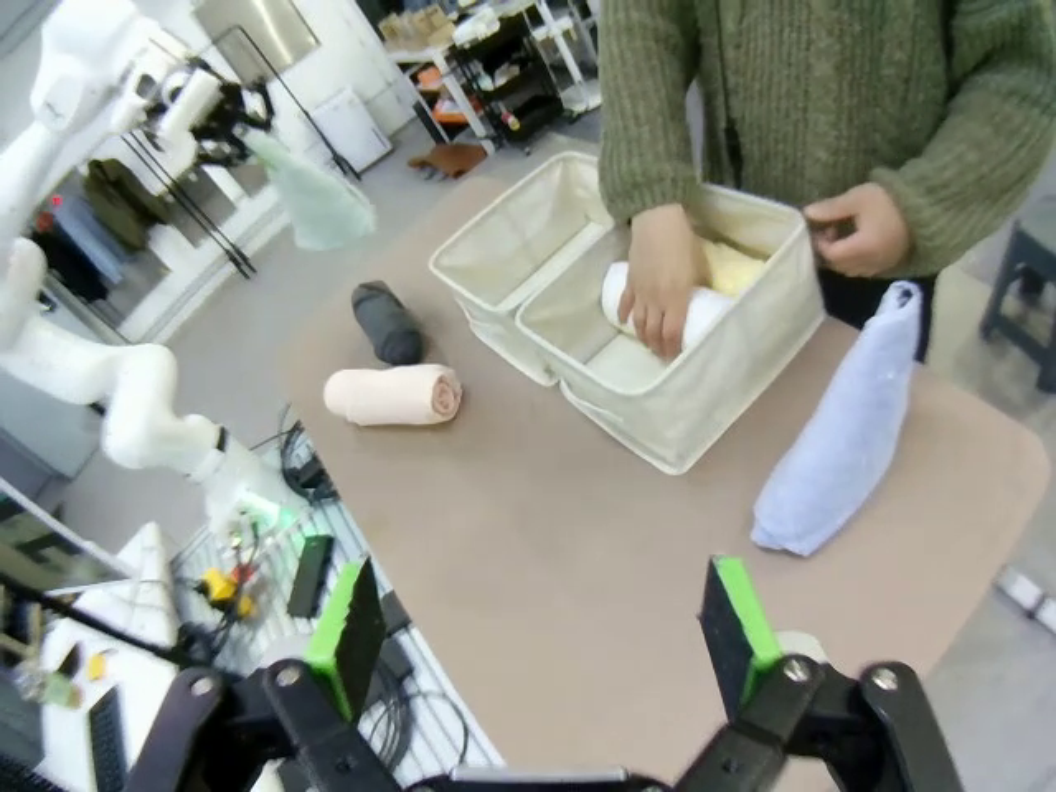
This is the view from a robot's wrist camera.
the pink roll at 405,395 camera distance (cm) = 78.3
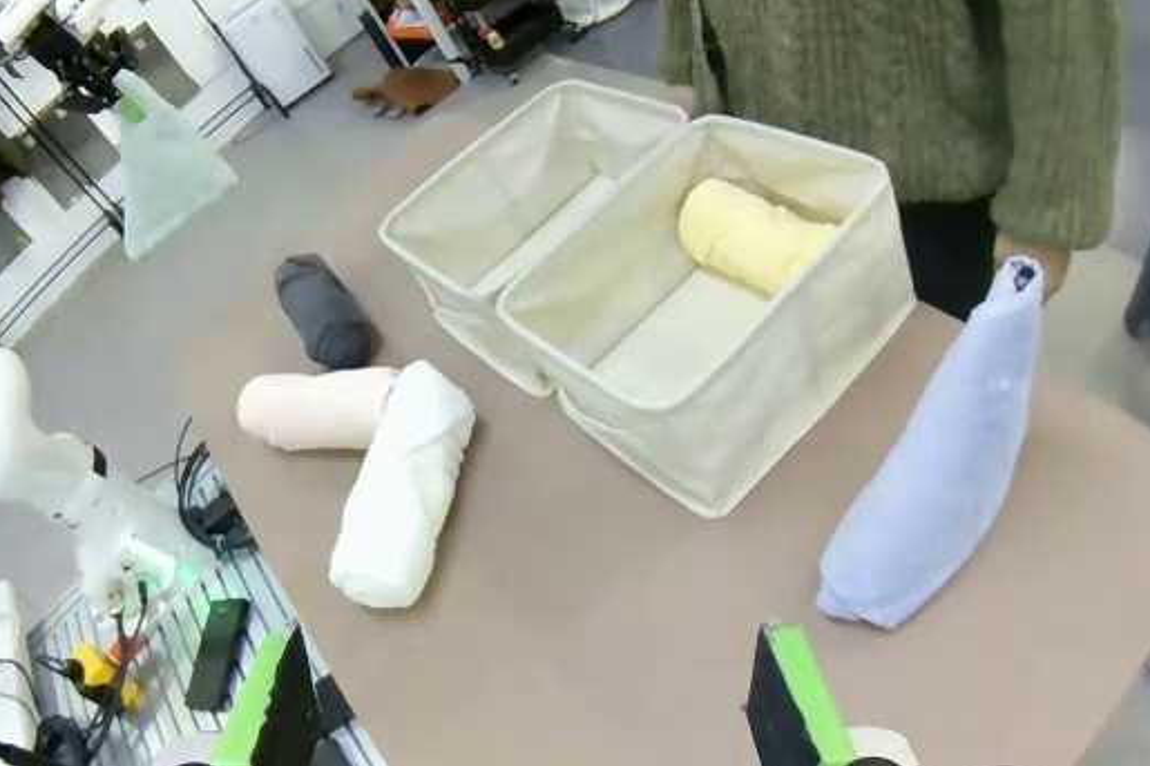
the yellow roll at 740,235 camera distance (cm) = 67.9
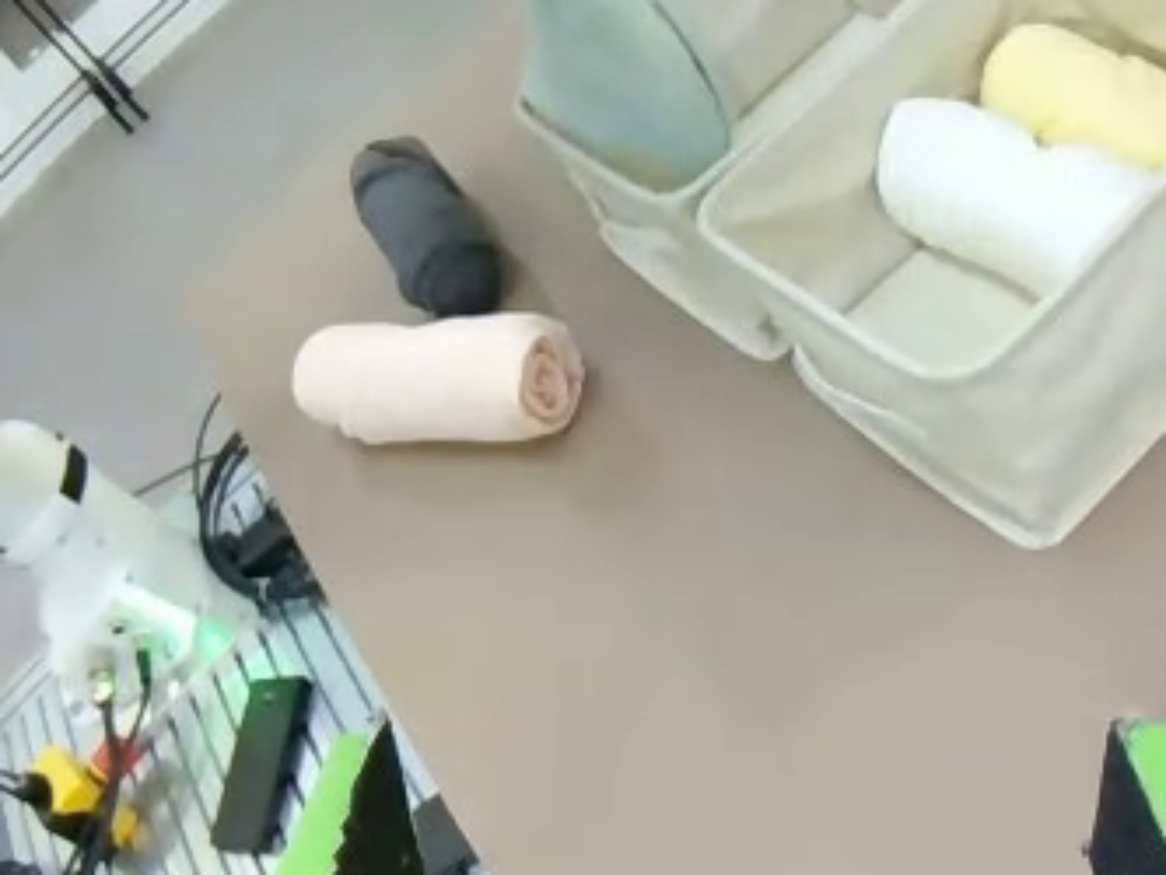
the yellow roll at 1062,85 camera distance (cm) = 69.0
